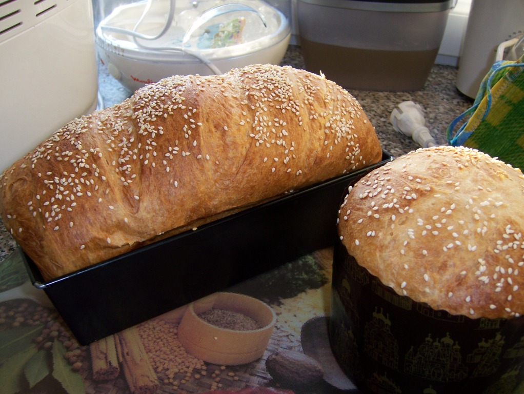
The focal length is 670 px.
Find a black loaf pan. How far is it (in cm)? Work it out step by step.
Pixel: (196, 261)
Endpoints: (60, 311), (390, 159)
Size in the image = sqrt((390 - 60)**2 + (311 - 159)**2) = 363 px
True size ~ 26.0 cm
Distance = focal length * true size / size in the image = 670 * 26.0 / 363 = 48.0 cm
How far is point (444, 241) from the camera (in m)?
0.39
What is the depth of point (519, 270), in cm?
38.4
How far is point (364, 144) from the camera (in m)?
0.54
